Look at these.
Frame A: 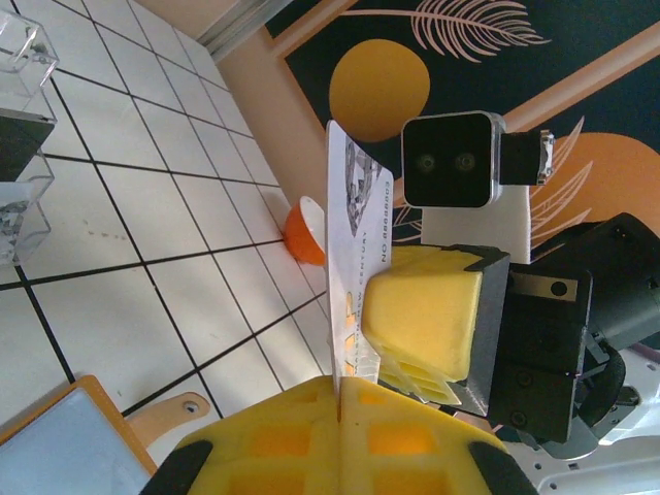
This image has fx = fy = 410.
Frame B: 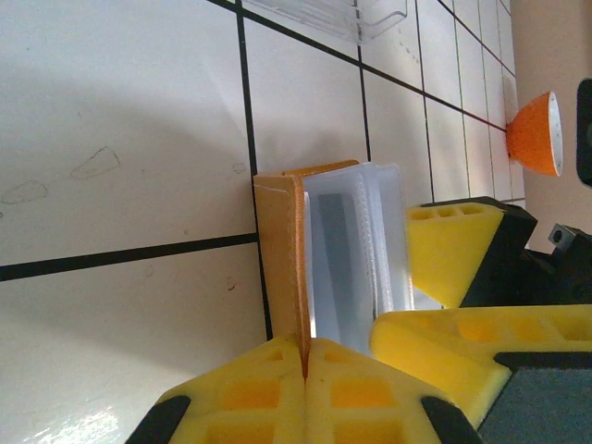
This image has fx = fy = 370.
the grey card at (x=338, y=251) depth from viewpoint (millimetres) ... 117
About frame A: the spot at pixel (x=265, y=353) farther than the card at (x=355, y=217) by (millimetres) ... 326
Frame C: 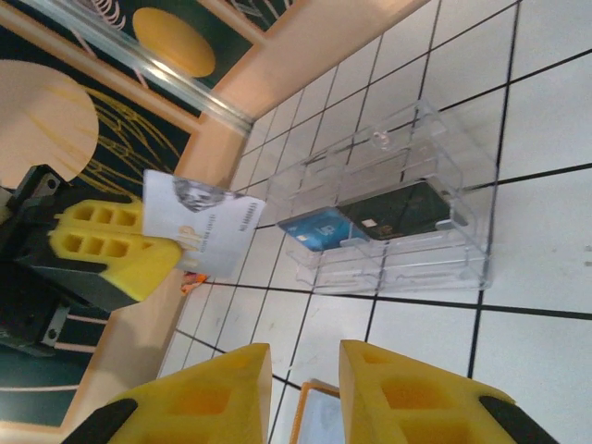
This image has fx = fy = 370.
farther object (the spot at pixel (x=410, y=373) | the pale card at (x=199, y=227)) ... pale card at (x=199, y=227)
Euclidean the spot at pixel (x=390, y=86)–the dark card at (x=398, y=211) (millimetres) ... 251
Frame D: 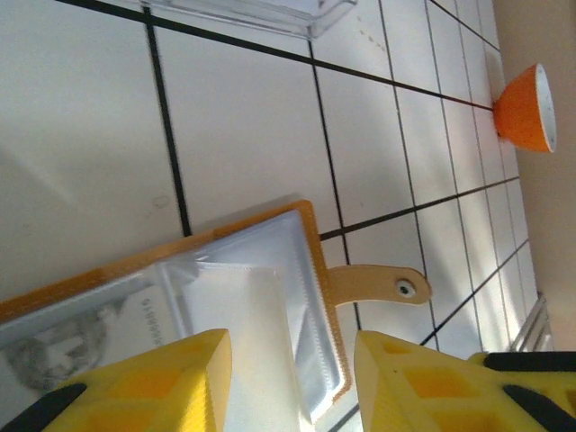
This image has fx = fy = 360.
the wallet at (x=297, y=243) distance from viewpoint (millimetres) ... 168
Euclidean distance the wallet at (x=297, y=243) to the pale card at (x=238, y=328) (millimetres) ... 49
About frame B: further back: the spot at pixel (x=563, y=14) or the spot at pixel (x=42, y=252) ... spot at pixel (x=563, y=14)
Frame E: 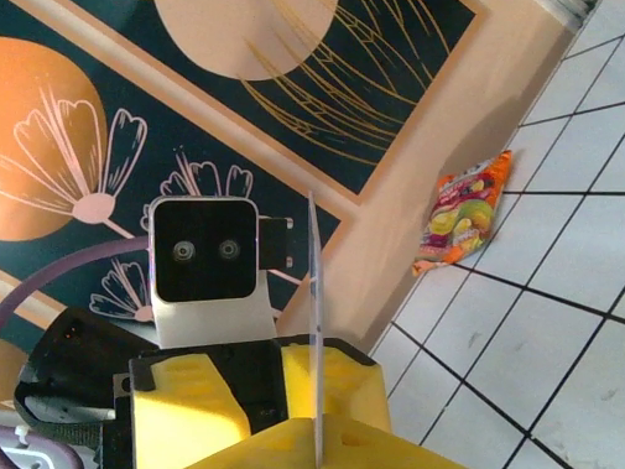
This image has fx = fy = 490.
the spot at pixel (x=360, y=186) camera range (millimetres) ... 703
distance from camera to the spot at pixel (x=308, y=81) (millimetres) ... 681
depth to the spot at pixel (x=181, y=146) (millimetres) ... 662
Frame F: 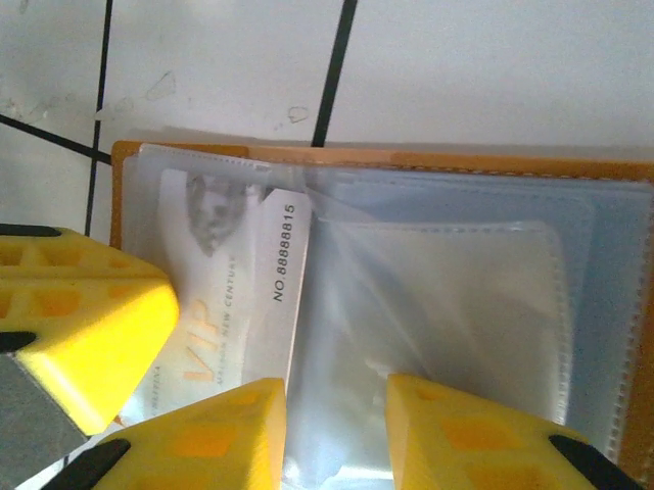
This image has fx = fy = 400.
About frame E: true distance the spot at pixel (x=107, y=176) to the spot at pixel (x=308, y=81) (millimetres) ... 301
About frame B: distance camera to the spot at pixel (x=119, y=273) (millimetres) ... 116
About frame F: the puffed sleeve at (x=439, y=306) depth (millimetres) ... 88
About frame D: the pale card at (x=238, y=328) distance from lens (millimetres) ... 140
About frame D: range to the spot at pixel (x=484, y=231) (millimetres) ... 403
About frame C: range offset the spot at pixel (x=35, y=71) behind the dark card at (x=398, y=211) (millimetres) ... 424
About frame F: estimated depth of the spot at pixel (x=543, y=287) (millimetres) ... 78
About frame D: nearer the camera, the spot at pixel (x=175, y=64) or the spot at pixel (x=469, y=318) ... spot at pixel (x=175, y=64)
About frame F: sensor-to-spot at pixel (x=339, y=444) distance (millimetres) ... 101
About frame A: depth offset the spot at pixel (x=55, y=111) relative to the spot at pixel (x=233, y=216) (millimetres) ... -183
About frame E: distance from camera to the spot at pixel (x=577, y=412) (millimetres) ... 311
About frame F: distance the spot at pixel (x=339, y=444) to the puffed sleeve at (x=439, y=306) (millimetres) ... 44
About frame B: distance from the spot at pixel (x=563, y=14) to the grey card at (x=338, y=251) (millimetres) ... 725
